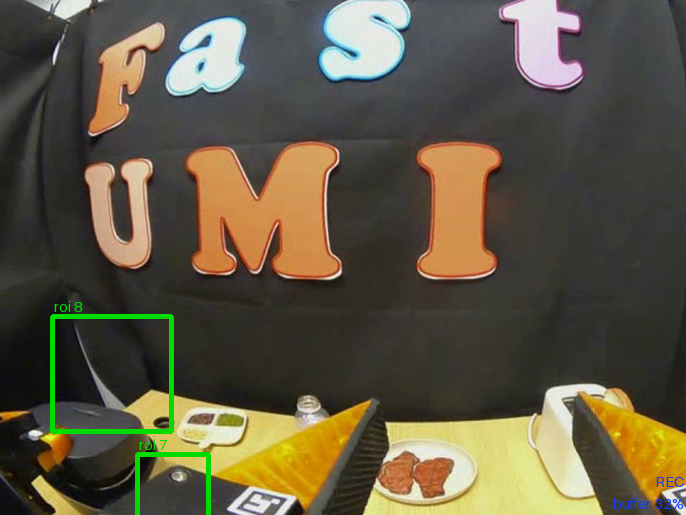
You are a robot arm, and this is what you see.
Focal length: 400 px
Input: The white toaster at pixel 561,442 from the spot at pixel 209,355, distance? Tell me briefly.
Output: Somewhere around 812 mm.
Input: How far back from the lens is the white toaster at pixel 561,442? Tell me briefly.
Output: 464 mm from the camera.
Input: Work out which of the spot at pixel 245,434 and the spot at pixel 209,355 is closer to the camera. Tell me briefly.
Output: Closer: the spot at pixel 245,434
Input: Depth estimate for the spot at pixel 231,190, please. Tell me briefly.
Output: Around 825 mm.
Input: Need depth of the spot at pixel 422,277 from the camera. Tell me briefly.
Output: That's 772 mm.
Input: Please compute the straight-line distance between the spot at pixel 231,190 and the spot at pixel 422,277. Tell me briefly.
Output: Looks like 463 mm.
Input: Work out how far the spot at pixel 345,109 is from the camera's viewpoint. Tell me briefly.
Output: 743 mm, roughly.
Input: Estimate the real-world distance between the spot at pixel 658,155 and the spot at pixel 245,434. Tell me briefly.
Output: About 1170 mm.
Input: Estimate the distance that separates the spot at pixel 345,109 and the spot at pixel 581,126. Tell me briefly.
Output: Close to 497 mm.
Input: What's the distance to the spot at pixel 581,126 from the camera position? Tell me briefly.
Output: 644 mm from the camera.
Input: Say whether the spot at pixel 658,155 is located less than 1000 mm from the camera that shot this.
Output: yes
